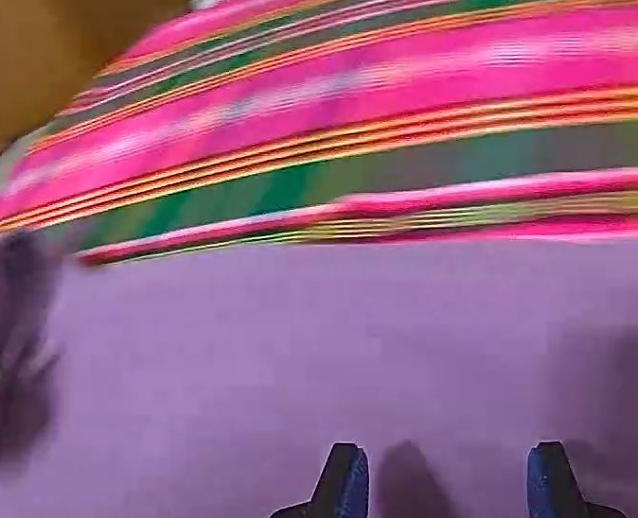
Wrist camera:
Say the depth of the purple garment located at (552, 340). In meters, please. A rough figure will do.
0.15

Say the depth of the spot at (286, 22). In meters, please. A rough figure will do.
0.49

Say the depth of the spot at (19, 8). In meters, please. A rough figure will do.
1.06

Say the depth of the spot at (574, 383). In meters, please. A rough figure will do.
0.14

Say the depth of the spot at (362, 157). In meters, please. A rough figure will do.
0.26

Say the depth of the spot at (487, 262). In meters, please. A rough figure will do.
0.18

